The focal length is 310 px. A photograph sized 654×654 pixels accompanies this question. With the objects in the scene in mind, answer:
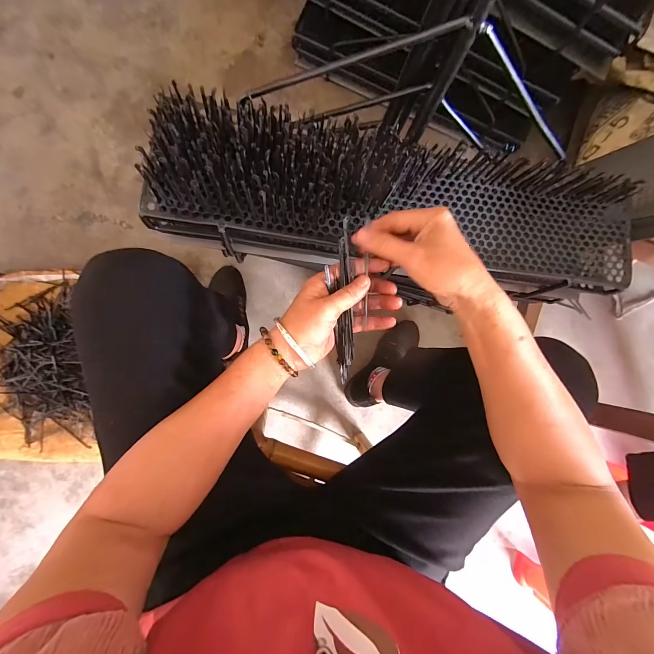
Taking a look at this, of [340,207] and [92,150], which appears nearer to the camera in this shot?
[340,207]

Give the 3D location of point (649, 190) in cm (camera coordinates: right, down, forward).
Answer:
(46.7, -19.7, 44.8)

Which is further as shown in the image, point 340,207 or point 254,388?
point 340,207

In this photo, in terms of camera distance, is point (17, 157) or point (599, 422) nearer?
point (599, 422)

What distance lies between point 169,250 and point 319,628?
765 millimetres

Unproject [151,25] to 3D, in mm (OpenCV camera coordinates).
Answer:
(-434, -742, 764)

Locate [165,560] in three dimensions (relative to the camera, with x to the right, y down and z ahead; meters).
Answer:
(-0.169, 0.245, 0.325)

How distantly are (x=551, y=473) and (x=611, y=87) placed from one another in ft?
3.416

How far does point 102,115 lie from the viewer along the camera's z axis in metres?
0.760

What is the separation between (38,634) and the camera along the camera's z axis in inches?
6.76

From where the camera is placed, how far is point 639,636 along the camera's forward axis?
0.591 ft

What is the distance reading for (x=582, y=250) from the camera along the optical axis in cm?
40.5

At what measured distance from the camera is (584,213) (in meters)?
0.416

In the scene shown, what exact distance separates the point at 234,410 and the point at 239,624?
5.87 inches

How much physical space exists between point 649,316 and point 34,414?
1638mm

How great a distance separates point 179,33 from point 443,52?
0.818 meters

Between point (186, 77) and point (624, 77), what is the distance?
1031 mm

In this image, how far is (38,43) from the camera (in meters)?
0.736

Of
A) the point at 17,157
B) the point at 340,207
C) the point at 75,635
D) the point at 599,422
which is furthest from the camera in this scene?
the point at 17,157

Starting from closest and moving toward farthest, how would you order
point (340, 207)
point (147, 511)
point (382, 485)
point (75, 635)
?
1. point (75, 635)
2. point (147, 511)
3. point (340, 207)
4. point (382, 485)

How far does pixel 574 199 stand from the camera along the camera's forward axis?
41.4 cm

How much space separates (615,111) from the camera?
0.706m

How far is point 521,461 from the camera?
0.961 ft
